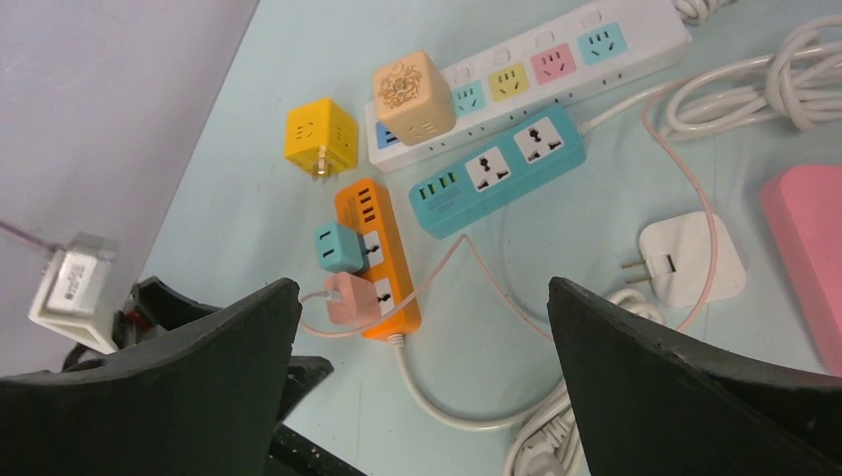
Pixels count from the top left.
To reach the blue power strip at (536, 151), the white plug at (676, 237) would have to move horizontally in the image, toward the left.
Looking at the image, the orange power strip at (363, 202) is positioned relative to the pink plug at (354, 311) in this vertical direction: up.
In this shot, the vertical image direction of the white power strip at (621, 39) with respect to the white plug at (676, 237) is up.
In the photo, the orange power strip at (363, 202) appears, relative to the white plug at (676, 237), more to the left.
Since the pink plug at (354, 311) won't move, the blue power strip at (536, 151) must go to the left in the image to meet it.
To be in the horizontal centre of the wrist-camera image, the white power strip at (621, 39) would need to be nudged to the left.
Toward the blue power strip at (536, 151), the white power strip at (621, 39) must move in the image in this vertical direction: down.
